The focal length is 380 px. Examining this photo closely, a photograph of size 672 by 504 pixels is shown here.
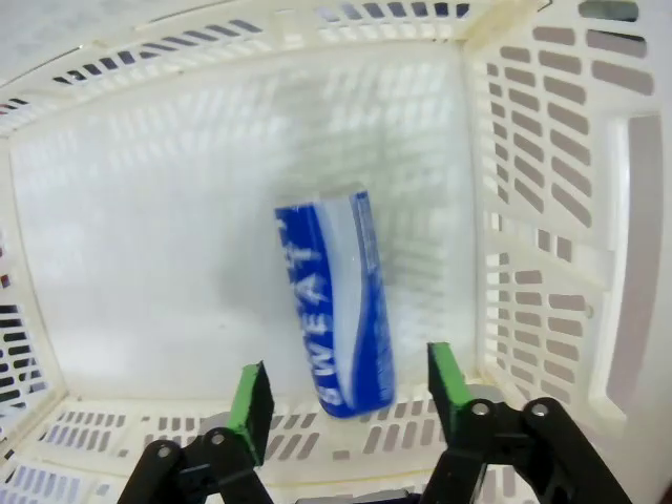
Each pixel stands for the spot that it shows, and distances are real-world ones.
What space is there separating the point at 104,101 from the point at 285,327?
0.646ft

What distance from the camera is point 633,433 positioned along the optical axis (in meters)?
0.313

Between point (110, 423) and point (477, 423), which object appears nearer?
point (477, 423)

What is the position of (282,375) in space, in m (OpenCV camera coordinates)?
(-0.033, 0.081, 0.257)

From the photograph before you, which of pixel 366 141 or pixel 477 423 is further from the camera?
pixel 366 141

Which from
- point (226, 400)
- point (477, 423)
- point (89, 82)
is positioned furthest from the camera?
point (226, 400)

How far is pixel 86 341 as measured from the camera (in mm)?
242

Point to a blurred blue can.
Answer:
[336, 305]

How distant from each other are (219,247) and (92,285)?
10.1cm

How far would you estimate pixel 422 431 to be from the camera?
213mm

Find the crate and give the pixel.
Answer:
(546, 210)

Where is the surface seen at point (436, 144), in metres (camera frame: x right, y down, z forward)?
(0.068, -0.074, 0.231)

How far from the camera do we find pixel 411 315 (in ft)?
0.834

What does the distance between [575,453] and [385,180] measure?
190 mm

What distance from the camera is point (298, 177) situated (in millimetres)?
231

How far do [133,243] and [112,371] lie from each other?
103 mm

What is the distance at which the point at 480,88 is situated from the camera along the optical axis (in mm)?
208

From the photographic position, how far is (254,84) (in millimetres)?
215

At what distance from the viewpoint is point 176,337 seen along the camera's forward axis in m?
0.246
